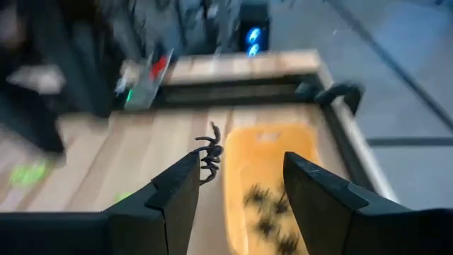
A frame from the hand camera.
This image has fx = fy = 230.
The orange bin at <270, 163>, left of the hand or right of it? right
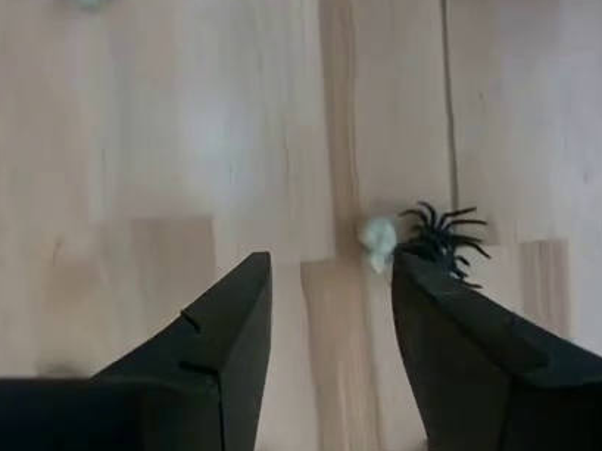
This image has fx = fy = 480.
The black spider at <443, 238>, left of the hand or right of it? right
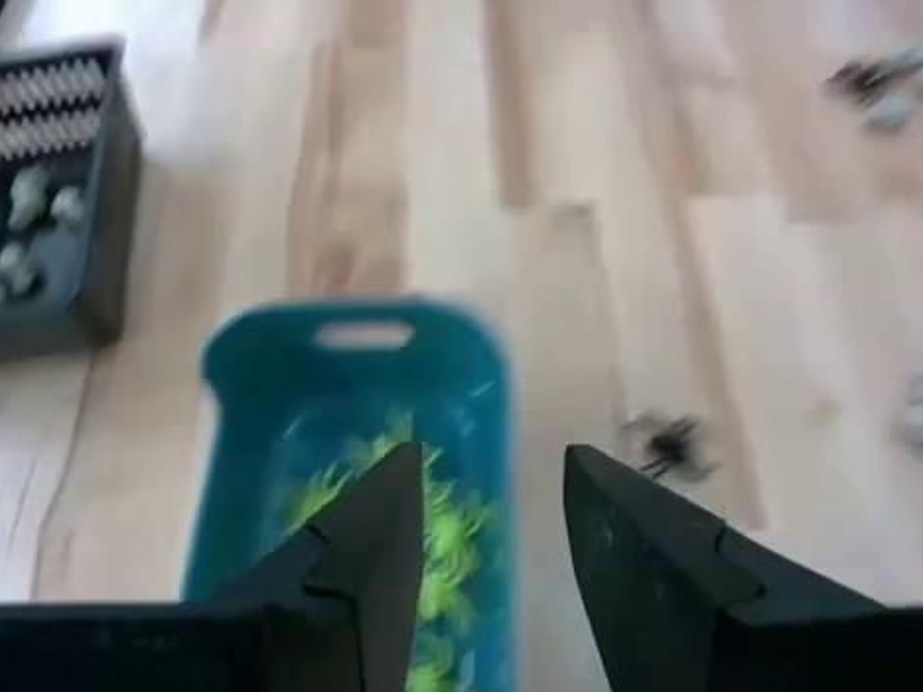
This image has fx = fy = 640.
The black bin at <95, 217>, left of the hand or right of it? left
